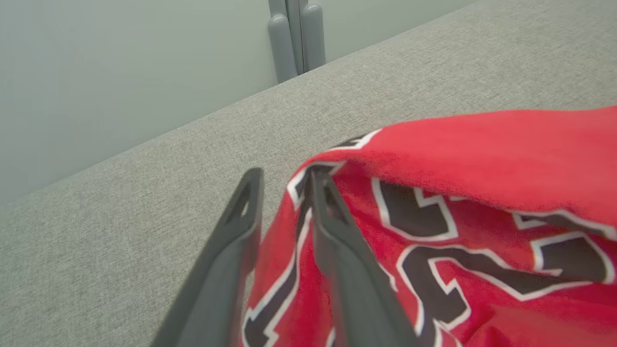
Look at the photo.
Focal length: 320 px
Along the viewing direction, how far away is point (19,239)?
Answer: 19.2 cm
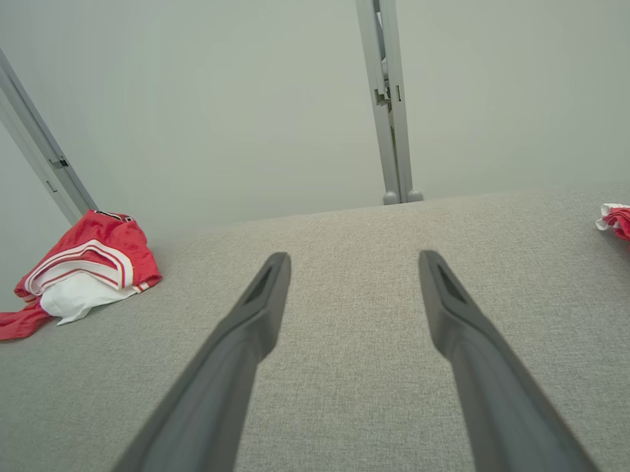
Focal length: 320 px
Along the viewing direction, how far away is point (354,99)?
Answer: 77.1 cm
